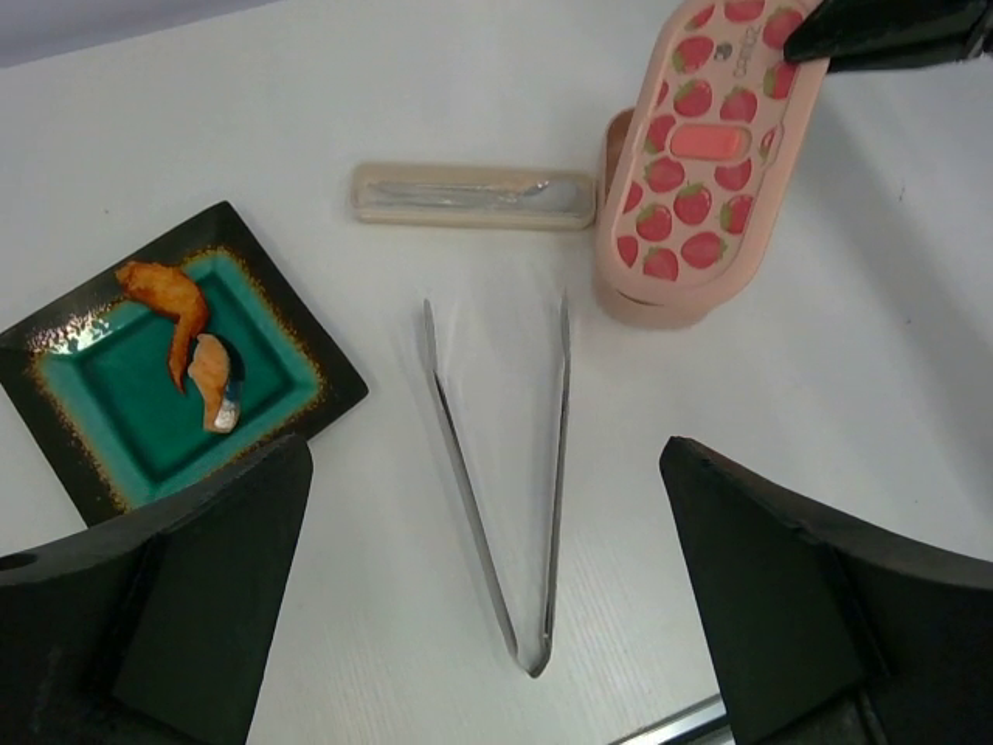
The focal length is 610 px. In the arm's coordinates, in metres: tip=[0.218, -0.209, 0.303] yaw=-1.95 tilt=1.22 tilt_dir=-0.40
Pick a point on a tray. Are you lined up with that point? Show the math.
Tray: pixel (309, 390)
Spot straight below the gripper: (477, 548)
Gap right in the picture: about -0.125 m
Gap up in the picture: about 0.109 m
Picture right, in the arm's axes = (cos(yaw), sin(yaw)) = (cos(-1.95), sin(-1.95)) = (-0.370, -0.929)
Picture up, in the arm's axes = (-sin(yaw), cos(yaw)) = (0.929, -0.370)
Move = gap right * picture right + gap up * picture up = -0.125 * (-0.370, -0.929) + 0.109 * (0.929, -0.370) = (0.148, 0.076) m
Target = tip + move = (0.218, -0.209) + (0.148, 0.076) = (0.366, -0.133) m
Distance to move = sqrt(0.148^2 + 0.076^2) = 0.166 m
Lined up (within 0.02 m)? 0.166 >= 0.02, so no
